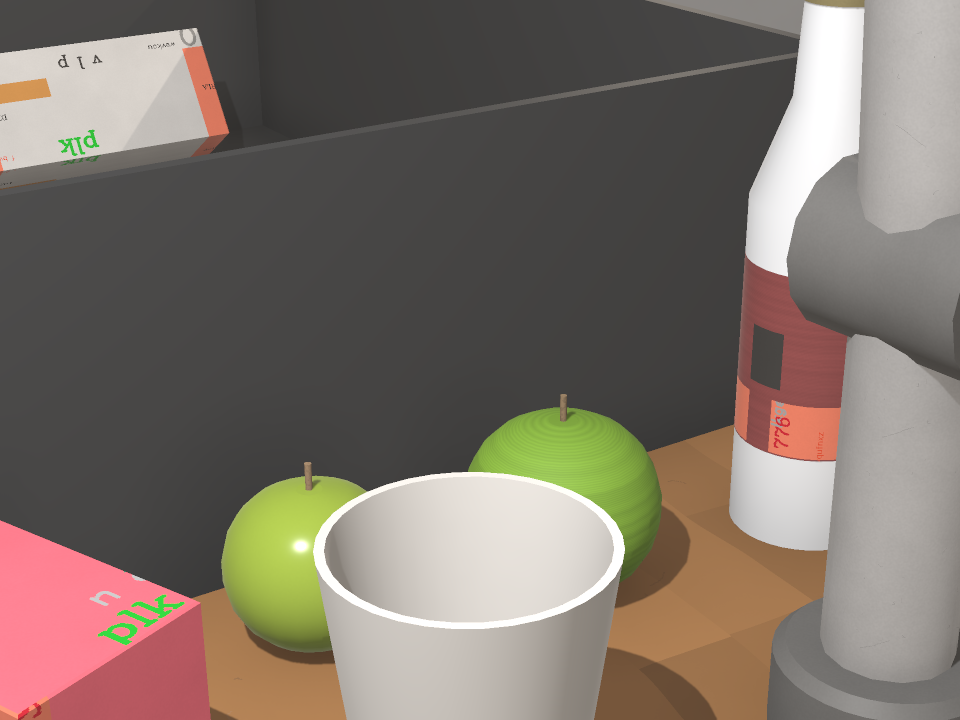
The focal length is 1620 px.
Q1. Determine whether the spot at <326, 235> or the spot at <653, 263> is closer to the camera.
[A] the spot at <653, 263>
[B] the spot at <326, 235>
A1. [B]

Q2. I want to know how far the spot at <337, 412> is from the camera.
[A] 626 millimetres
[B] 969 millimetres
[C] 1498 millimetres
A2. [A]

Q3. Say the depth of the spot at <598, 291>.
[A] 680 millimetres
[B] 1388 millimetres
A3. [A]

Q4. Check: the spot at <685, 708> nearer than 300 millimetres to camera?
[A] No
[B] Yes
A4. [A]

